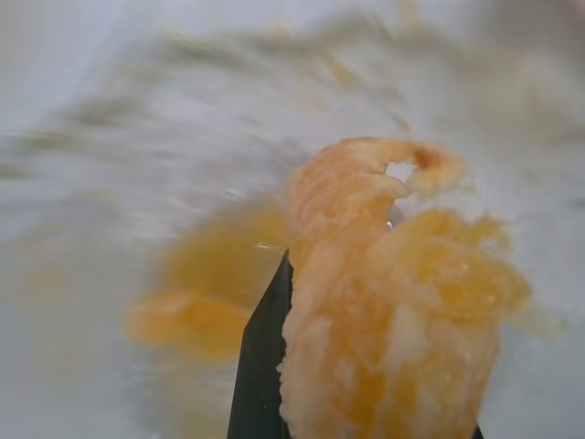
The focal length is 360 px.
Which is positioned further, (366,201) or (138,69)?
(138,69)

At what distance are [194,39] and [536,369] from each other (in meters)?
0.168

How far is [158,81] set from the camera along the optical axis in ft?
0.435

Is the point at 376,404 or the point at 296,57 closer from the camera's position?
the point at 376,404

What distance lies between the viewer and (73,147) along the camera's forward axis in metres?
0.132

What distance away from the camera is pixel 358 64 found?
134 millimetres

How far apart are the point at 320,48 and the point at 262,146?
0.142 ft

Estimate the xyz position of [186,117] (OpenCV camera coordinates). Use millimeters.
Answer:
(-39, -38, 134)

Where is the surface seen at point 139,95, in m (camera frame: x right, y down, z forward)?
(-0.057, -0.046, 0.133)

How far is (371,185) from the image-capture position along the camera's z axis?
75mm

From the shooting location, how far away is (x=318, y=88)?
13.4 centimetres

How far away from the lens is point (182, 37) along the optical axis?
131 millimetres

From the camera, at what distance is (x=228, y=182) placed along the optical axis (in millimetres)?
133

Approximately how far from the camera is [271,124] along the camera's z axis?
134 mm

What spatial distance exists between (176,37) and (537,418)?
0.608 feet

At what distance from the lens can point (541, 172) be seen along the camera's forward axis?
0.411 ft

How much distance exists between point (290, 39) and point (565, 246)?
0.402 ft

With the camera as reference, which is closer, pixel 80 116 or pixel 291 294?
pixel 291 294

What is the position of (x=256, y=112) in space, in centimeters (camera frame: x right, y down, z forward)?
(-1.3, -4.0, 13.4)

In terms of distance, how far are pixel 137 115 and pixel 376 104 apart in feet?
0.293

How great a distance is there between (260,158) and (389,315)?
87 mm
